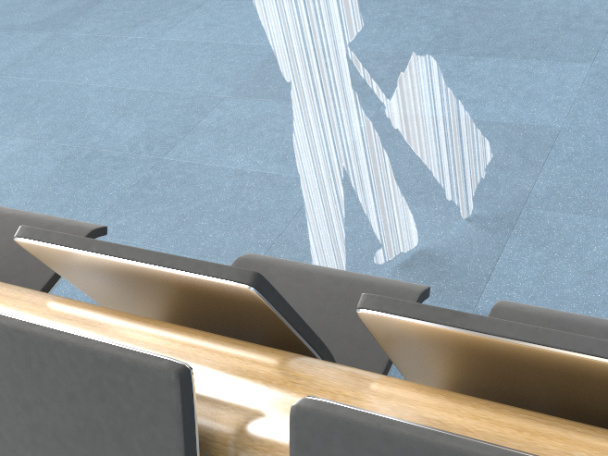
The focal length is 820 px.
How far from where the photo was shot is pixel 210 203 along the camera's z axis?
3005 mm

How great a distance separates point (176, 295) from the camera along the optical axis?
1.36 metres

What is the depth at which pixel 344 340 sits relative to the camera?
1.75 metres

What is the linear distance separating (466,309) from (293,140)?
70 centimetres

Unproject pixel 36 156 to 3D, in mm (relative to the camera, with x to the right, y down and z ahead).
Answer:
(-1135, -302, 3555)

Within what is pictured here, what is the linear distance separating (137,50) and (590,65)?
2.26 meters

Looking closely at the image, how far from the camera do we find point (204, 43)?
416 cm

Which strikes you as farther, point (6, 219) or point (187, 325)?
point (6, 219)

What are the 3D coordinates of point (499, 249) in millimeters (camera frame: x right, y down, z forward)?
(597, 65, 2483)

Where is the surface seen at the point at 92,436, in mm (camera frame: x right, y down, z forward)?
(-301, 297, 1181)

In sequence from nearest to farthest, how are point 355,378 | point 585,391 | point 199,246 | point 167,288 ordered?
1. point 585,391
2. point 355,378
3. point 167,288
4. point 199,246

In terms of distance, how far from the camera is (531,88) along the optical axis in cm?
320

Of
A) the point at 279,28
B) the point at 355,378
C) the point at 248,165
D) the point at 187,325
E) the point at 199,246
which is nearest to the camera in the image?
the point at 355,378

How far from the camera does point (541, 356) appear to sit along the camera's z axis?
100 cm

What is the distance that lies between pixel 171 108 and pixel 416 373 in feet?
8.62

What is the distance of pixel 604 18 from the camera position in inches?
140

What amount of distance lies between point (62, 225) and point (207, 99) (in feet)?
4.88

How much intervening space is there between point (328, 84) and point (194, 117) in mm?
1548

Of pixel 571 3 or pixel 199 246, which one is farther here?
pixel 571 3

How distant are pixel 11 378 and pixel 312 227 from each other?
116cm

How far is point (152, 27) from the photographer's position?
4476 mm

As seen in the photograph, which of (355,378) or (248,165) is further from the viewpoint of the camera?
(248,165)

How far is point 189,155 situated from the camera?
3.31 meters
